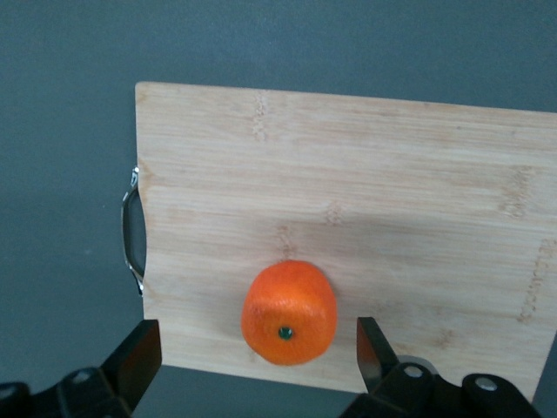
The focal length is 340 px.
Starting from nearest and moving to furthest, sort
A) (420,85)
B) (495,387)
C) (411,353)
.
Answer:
1. (495,387)
2. (420,85)
3. (411,353)

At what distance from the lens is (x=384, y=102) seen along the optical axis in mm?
226

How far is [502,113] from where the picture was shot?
0.220 meters

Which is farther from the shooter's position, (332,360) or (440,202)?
(332,360)

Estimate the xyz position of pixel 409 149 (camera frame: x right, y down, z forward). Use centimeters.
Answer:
(8.8, -4.4, 23.2)

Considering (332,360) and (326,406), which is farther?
(326,406)

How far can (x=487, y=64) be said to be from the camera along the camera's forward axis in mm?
224

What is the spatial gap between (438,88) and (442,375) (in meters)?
0.226

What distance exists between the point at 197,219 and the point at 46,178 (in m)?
0.137

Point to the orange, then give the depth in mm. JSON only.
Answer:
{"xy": [289, 312], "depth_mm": 219}

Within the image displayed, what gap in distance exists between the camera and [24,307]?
1.033 ft

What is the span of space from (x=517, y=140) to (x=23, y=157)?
1.228 feet

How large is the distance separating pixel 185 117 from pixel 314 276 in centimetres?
14.8

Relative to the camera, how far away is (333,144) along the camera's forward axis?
0.236 metres

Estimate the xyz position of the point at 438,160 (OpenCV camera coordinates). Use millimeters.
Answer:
(108, -36, 232)

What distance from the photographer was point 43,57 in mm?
254

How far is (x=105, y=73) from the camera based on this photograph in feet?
0.828

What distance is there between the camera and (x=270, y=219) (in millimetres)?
256
